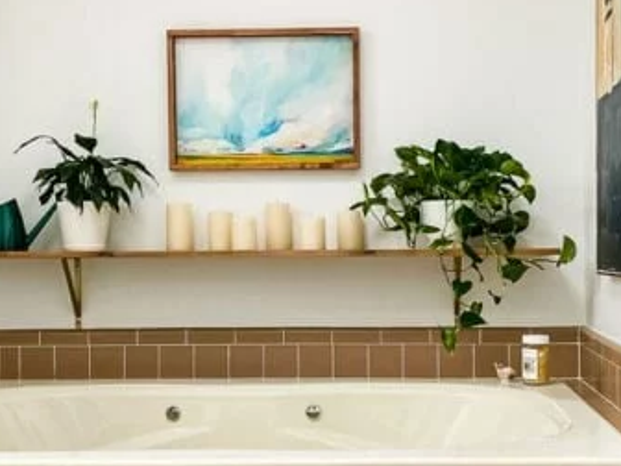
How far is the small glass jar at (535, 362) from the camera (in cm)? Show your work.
Edge pixels: (535, 332), (533, 384)
True size ≈ 16.3 cm
Size in pixels = √((535 − 533)² + (384 − 332)²) = 52 px
Focal length ≈ 1020 px
Depth = focal length × true size / size in pixels = 1020 × 16.3 / 52 = 319.7 cm
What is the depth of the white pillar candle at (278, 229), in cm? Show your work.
Edge pixels: (277, 201), (279, 251)
True size ≈ 16.3 cm
Size in pixels = √((279 − 277)² + (251 − 201)²) = 50 px
Depth = focal length × true size / size in pixels = 1020 × 16.3 / 50 = 332.5 cm
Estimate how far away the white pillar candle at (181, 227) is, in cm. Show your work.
Edge pixels: (180, 202), (180, 252)
True size ≈ 16.5 cm
Size in pixels = 252 − 202 = 50 px
Depth = focal length × true size / size in pixels = 1020 × 16.5 / 50 = 336.6 cm
